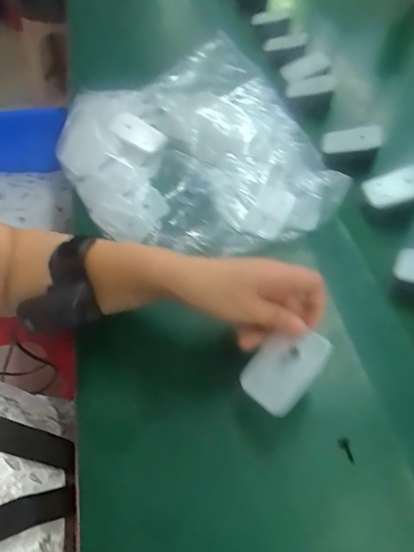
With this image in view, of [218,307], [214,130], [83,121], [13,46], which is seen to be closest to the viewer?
[218,307]

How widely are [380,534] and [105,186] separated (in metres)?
0.40

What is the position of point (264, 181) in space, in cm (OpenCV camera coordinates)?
(6.5, -10.8, 47.3)

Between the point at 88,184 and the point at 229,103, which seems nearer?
the point at 88,184

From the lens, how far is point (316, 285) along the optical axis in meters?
0.32

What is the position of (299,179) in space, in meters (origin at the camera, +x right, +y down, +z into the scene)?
(0.101, -0.105, 0.451)

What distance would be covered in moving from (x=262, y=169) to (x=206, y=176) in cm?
6.6

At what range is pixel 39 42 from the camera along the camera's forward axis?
1.44 metres

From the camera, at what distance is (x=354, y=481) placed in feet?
1.01

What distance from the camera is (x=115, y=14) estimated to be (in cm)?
103.0

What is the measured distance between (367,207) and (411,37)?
44.7cm

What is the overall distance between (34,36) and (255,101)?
4.199 feet

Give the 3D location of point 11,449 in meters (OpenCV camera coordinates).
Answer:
(-0.156, 0.139, 0.332)

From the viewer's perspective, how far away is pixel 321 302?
0.33 meters

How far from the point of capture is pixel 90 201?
0.46 metres

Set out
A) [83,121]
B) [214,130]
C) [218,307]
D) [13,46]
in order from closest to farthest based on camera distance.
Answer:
1. [218,307]
2. [83,121]
3. [214,130]
4. [13,46]

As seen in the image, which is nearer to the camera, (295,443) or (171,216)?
(295,443)

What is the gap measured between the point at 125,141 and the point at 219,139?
0.378 ft

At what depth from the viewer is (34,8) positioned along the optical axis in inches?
49.76

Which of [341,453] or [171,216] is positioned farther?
[171,216]

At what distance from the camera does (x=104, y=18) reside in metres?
1.05

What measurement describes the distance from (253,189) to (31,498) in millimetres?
357

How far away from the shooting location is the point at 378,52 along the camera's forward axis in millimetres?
893
